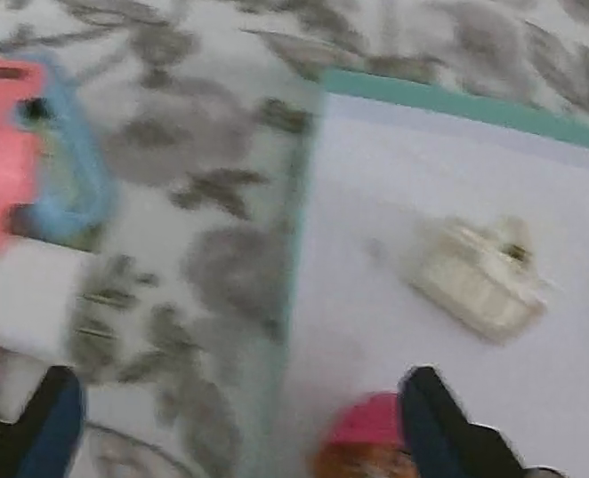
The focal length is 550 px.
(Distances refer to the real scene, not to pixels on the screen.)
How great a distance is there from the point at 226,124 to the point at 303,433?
0.439 feet

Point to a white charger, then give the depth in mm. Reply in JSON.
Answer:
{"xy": [23, 299], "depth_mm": 174}

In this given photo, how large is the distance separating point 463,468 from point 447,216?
16.2 cm

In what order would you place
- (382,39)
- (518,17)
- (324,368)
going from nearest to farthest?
1. (324,368)
2. (382,39)
3. (518,17)

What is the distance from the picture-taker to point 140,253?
212mm

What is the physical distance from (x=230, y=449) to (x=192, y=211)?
96mm

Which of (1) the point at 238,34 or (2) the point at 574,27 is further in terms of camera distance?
(2) the point at 574,27

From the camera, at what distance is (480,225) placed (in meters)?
0.231

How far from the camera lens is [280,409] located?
0.196 metres

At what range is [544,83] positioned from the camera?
0.883ft

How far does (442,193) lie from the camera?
0.234 m

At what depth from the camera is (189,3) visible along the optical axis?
0.260 metres

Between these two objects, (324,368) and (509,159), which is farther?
(509,159)

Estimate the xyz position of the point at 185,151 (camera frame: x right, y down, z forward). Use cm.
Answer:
(-4.7, -3.8, 23.0)

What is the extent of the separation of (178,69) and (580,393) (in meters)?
0.233

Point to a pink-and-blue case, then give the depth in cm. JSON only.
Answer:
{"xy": [10, 148], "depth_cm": 17.3}

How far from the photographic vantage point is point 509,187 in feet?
0.784

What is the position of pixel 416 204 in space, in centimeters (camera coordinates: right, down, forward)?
(5.3, -1.4, 23.0)

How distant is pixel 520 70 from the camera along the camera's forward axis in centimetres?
26.9
